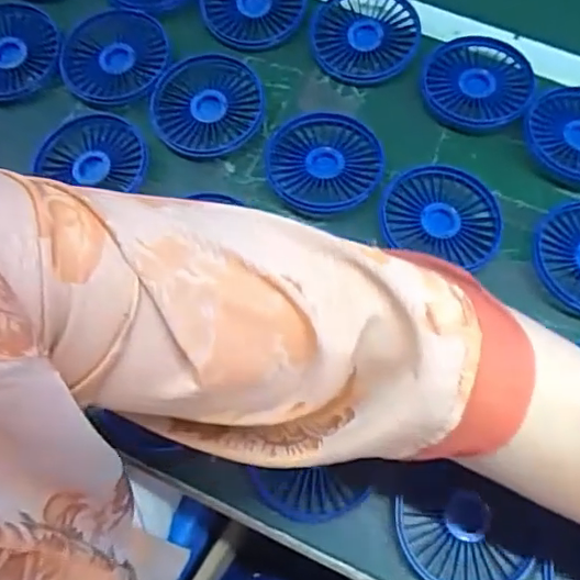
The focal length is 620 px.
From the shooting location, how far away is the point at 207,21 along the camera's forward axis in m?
0.52

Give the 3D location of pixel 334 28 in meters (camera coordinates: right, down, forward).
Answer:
(0.037, -0.214, 0.500)

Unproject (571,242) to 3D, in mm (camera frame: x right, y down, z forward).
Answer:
(198, -34, 422)

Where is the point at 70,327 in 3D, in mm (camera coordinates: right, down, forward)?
(-67, 12, 192)

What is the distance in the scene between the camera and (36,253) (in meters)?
0.18

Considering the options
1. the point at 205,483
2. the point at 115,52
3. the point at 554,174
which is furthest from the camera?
the point at 115,52

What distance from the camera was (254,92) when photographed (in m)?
0.48

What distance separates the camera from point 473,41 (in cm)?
48.4

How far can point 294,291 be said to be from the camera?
213 millimetres

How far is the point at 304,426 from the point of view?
25.7cm

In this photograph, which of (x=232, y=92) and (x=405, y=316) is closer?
(x=405, y=316)

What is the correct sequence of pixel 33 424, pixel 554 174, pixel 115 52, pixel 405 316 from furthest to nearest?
pixel 115 52, pixel 554 174, pixel 405 316, pixel 33 424

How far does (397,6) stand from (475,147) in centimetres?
13.8

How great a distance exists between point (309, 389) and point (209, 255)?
0.06m

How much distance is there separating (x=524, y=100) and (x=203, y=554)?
1.603 feet

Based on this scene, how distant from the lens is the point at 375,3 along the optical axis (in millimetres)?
508

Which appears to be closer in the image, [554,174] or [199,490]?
[199,490]

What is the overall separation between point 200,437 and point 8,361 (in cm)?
11.7

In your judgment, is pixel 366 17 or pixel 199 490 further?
pixel 366 17

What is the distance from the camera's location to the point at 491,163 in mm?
460

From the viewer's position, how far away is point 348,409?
247mm

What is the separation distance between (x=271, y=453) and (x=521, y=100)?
0.35 metres

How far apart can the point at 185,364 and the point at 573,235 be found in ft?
1.08
